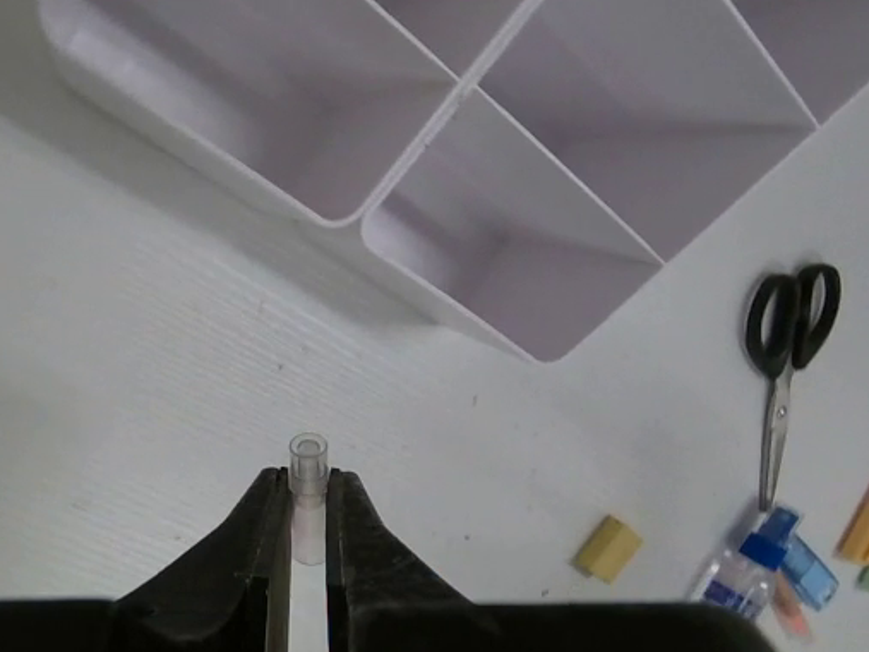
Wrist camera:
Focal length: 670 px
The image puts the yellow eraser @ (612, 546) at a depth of 367 mm.
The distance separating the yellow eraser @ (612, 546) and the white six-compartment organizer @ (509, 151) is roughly 244 mm.
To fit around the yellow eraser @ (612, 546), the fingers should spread 33 mm.
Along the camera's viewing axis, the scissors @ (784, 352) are 377 mm out.
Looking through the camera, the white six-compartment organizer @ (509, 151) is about 204 mm away.
